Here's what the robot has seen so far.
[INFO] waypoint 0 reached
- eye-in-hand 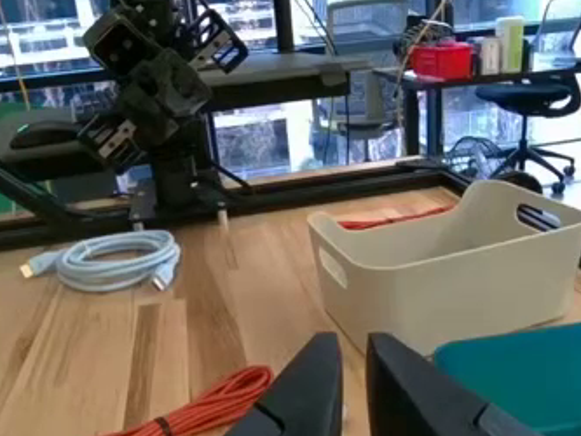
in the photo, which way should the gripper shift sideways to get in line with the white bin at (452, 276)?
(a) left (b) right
b
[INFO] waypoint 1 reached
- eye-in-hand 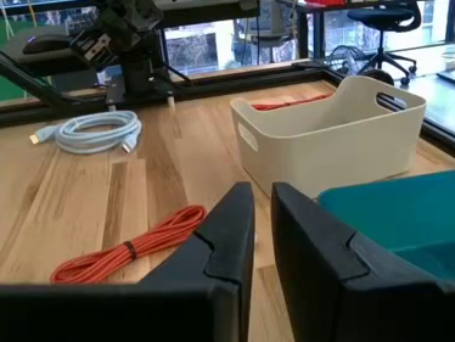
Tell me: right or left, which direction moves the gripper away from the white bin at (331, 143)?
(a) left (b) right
a
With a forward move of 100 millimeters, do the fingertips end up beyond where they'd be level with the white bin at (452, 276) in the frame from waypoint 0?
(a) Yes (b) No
b
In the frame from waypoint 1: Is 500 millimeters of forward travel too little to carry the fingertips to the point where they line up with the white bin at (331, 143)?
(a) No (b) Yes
a
